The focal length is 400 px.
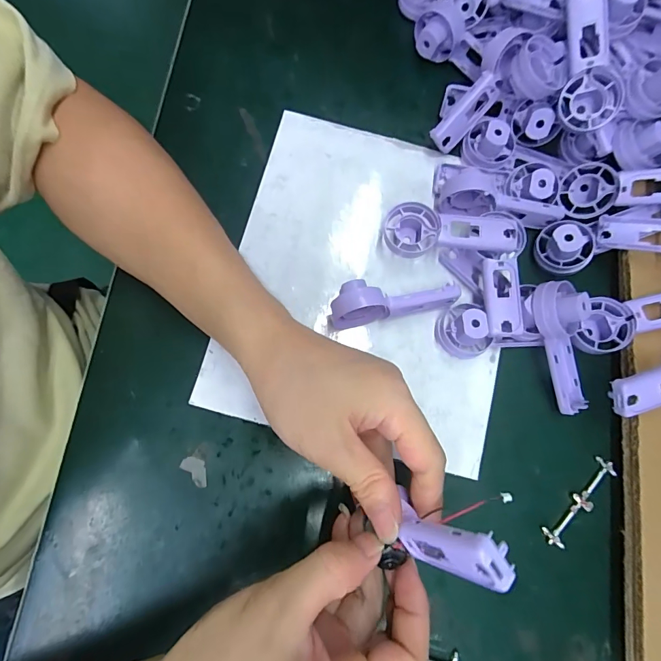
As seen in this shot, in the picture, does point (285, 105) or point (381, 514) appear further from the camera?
point (285, 105)

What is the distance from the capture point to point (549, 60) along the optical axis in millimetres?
296

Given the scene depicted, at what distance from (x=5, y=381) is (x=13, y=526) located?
124 millimetres

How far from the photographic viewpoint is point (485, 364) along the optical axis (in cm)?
30.1

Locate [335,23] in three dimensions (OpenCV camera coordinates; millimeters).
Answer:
(5, -272, 354)

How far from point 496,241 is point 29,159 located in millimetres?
306

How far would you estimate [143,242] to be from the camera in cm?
23.4

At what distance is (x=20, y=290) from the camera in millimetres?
274

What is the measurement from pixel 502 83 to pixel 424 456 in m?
0.29

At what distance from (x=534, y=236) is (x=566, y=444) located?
162mm

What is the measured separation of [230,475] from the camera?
27.5 centimetres

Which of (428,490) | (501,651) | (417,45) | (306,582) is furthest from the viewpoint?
(417,45)

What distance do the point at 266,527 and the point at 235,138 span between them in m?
0.30

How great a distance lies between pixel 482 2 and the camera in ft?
1.07

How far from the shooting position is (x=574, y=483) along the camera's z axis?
0.944 feet

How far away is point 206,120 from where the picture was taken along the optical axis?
32.4 cm

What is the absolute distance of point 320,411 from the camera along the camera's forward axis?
0.20m

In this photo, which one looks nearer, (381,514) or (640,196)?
(381,514)

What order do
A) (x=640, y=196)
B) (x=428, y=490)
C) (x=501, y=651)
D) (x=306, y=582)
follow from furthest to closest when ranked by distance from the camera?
(x=640, y=196) > (x=501, y=651) > (x=428, y=490) > (x=306, y=582)

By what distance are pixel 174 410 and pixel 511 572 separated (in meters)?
0.22

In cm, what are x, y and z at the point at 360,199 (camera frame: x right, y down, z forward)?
(2.4, -10.4, 31.9)

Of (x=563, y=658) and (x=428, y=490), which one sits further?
(x=563, y=658)

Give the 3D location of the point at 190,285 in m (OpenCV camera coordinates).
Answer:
(-0.081, -0.026, 0.231)
